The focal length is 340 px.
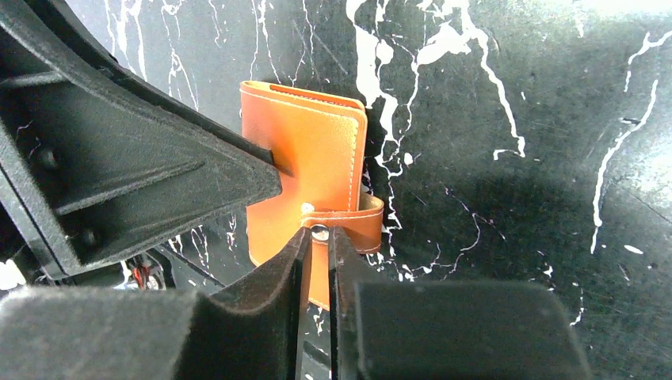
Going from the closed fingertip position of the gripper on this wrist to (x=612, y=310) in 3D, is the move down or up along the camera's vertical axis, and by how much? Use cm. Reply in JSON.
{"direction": "down", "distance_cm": 2.2}

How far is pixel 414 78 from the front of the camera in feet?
0.431

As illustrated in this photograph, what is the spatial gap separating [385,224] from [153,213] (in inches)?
3.87

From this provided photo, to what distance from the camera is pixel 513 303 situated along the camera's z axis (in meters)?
0.033

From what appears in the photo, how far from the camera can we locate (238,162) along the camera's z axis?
0.449 feet

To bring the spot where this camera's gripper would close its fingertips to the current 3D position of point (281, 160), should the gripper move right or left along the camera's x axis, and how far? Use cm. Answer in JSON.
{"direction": "left", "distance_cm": 1.8}

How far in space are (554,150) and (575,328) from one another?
0.218 feet

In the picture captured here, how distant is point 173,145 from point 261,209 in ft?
0.237

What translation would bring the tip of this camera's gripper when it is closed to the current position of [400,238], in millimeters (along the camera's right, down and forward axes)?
(37, 3, 10)

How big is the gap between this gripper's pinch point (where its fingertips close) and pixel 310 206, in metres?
0.018

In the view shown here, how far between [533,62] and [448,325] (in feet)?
0.345

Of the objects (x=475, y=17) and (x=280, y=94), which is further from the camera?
(x=280, y=94)

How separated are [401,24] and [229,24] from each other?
102 millimetres

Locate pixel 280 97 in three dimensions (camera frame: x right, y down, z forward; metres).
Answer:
(-0.025, -0.042, 0.151)

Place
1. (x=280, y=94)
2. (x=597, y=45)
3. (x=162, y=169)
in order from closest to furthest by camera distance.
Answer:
1. (x=597, y=45)
2. (x=162, y=169)
3. (x=280, y=94)

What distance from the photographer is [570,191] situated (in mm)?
111

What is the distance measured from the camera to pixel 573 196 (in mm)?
111

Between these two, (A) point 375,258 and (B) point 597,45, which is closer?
(B) point 597,45

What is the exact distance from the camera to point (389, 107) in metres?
0.141

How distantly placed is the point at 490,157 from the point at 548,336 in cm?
10.3

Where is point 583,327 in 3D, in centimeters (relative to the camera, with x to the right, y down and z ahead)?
(8.9, 4.8, 12.2)

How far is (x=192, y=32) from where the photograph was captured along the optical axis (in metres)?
0.203

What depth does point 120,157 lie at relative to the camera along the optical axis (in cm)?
11.9

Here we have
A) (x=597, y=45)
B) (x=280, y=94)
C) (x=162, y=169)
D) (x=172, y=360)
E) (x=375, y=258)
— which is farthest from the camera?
(x=375, y=258)

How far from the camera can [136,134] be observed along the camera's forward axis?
0.118 meters

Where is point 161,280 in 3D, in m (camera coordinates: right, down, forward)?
(-0.187, 0.093, 0.365)
